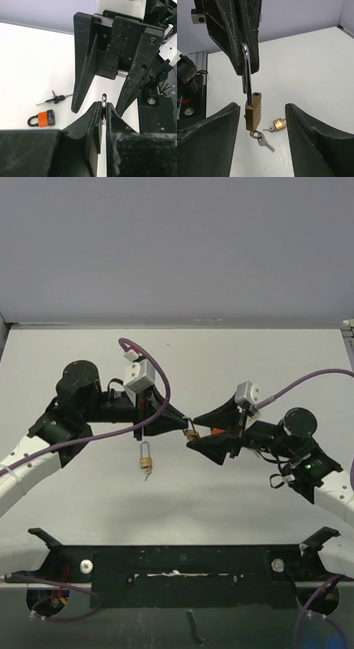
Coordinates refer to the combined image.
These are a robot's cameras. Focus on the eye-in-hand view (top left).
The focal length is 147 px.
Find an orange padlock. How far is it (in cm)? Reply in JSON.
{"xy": [46, 118], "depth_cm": 41.7}
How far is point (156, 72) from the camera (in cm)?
47.4
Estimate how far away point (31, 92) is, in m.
0.48
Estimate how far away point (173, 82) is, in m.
0.63
